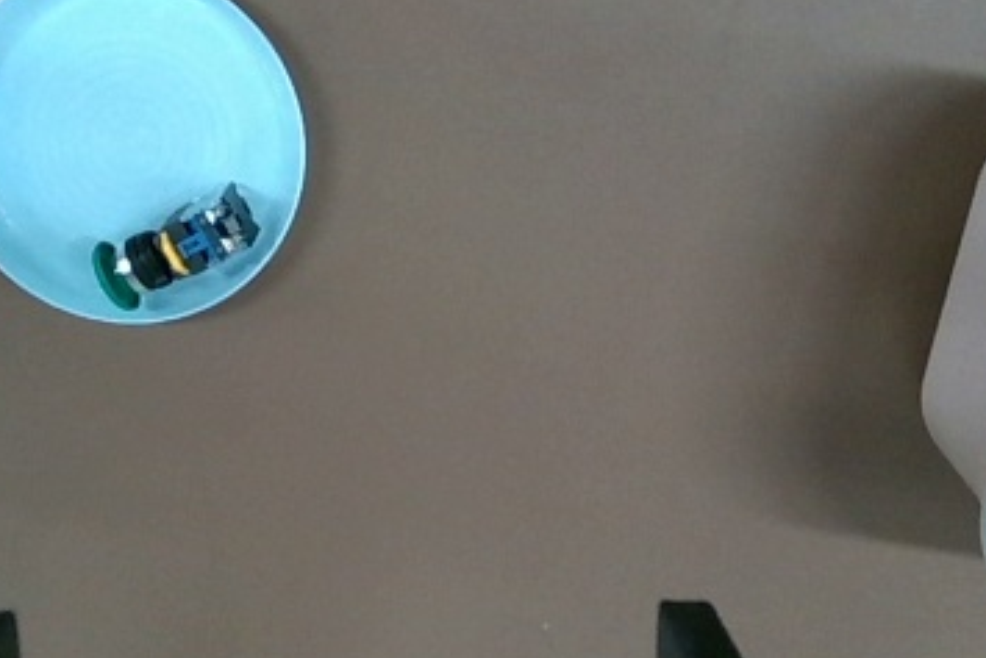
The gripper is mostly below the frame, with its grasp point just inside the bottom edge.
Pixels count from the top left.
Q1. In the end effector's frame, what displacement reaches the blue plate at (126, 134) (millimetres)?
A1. Approximately 138mm left, 72mm up and 393mm forward.

